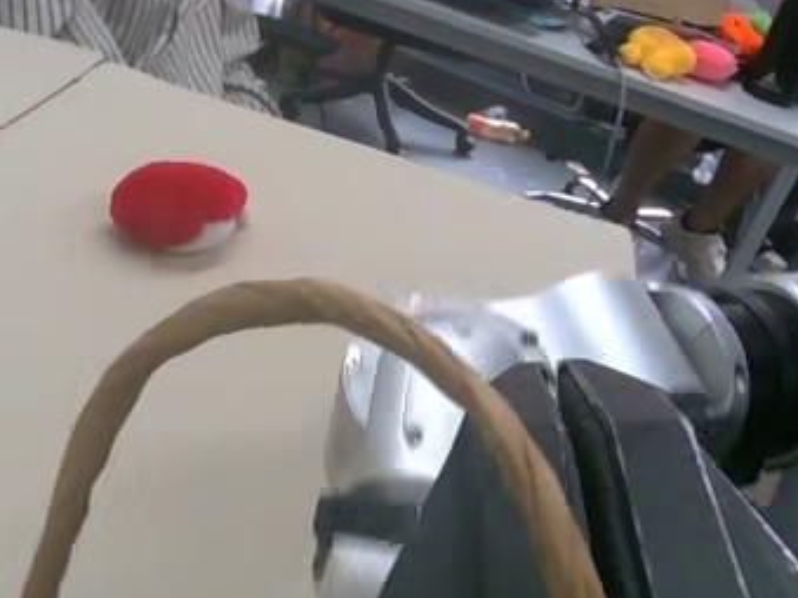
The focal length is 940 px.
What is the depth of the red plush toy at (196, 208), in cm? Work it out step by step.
Physical size ≈ 6.7 cm
Endpoints: (111, 208), (243, 208)
Size in pixels = 243 − 111 = 132 px
Distance = focal length × physical size / size in pixels = 940 × 6.7 / 132 = 47.7 cm
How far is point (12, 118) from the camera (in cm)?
57.2
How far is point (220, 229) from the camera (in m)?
0.491
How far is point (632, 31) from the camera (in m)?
1.407
